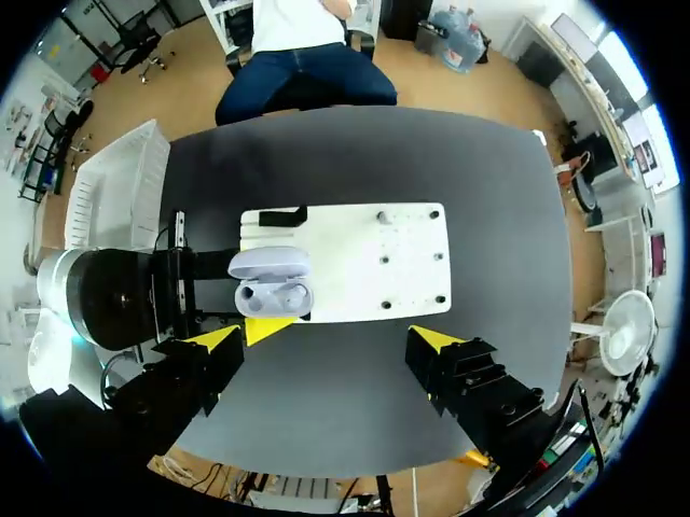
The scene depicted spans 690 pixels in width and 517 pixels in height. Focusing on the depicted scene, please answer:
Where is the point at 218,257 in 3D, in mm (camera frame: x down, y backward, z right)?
(5, -149, -81)

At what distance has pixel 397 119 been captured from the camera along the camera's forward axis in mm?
335

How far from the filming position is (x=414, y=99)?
3.825 ft

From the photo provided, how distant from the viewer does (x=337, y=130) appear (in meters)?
0.335

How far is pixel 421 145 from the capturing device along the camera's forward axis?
329mm

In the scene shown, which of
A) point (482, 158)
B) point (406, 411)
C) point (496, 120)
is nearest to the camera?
point (406, 411)

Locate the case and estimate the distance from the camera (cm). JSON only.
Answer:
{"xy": [271, 282], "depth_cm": 12.9}

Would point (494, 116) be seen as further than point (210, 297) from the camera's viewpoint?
Yes

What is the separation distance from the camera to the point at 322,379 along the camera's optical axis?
29.3 centimetres

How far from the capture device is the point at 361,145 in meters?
0.330

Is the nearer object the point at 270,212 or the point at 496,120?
the point at 270,212

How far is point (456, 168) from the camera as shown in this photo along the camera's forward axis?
1.060 feet

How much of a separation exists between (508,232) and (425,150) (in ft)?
0.666

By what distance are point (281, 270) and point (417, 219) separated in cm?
24.5

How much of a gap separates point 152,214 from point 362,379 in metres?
0.440

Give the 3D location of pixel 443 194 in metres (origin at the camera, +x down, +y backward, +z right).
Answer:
(-0.088, -0.318, 0.173)

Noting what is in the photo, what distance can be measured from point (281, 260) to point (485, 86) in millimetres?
2152

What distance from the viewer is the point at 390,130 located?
33.3 cm
